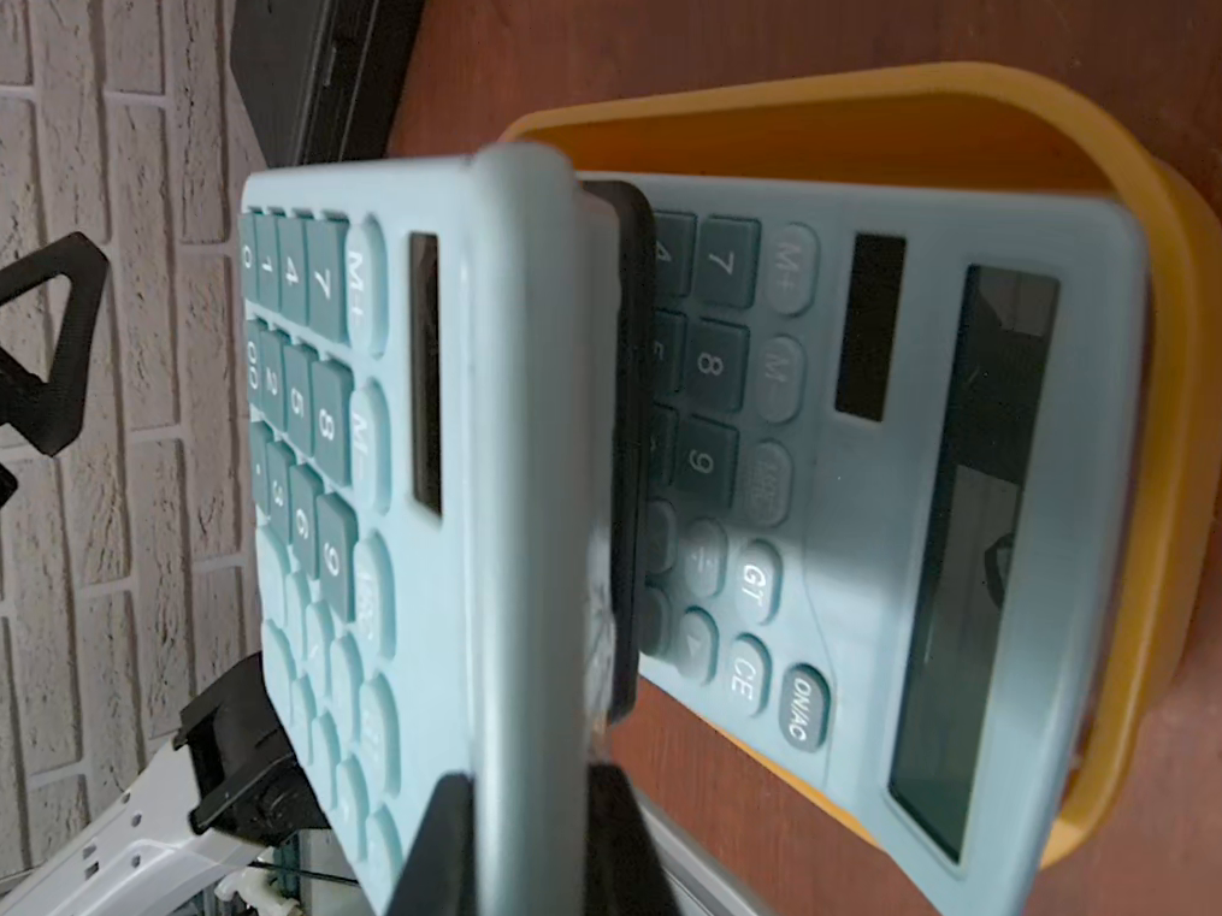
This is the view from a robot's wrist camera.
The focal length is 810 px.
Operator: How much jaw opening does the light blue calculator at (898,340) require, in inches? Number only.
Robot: 3.6
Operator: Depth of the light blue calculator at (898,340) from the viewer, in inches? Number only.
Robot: 5.9
